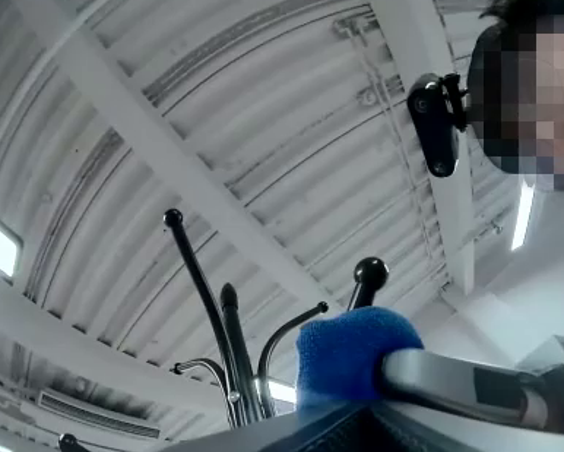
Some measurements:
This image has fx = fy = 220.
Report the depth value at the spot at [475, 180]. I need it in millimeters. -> 1919
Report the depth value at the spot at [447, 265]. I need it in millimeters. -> 2371
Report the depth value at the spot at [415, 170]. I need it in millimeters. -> 1761
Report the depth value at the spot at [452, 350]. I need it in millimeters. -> 2016
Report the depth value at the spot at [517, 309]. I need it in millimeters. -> 1765
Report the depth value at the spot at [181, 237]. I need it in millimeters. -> 267
